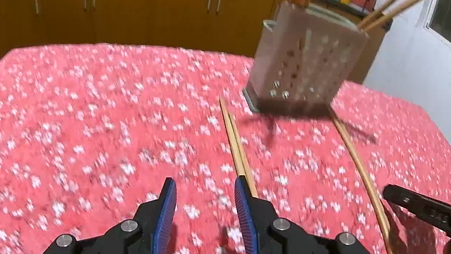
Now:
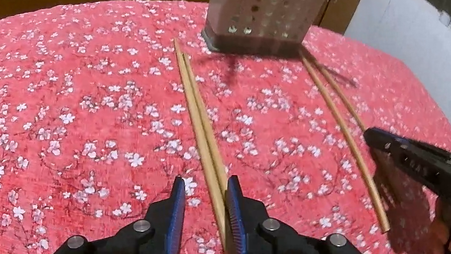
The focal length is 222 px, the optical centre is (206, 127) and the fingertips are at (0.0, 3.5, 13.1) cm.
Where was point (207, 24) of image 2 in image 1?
[248, 84]
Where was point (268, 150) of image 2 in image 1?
[298, 206]
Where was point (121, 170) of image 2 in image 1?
[181, 220]
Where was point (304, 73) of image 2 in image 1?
[332, 133]
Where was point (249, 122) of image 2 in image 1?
[285, 181]
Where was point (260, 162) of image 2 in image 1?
[292, 217]
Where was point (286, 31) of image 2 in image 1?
[318, 93]
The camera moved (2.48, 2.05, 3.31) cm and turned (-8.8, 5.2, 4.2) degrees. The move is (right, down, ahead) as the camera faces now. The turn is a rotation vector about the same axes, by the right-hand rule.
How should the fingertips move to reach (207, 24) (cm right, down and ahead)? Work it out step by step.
Same point in image 1: (248, 84)
Lens distortion: too large to triangulate
Estimated depth: about 25.3 cm
Right of the camera: about 0.0 cm
Down from the camera: about -12.6 cm
From the fingertips = (right, down, depth) - fingertips = (0.0, -12.6, 25.3) - (0.0, 3.5, 13.1) = (0.0, -16.1, 12.2) cm
Would the fingertips close on that exact spot? no
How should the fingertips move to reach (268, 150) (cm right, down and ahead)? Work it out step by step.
Same point in image 1: (298, 206)
Lens distortion: too large to triangulate
Estimated depth: about 16.8 cm
Right of the camera = (x - centre x) * depth / focal length = (268 - 206) * 16.8 / 222 = 4.7 cm
Down from the camera = (y - centre y) * depth / focal length = (150 - 127) * 16.8 / 222 = 1.7 cm
From the fingertips = (right, down, depth) - fingertips = (4.7, 1.7, 16.8) - (0.0, 3.5, 13.1) = (4.7, -1.8, 3.7) cm
Would the fingertips close on that exact spot? no
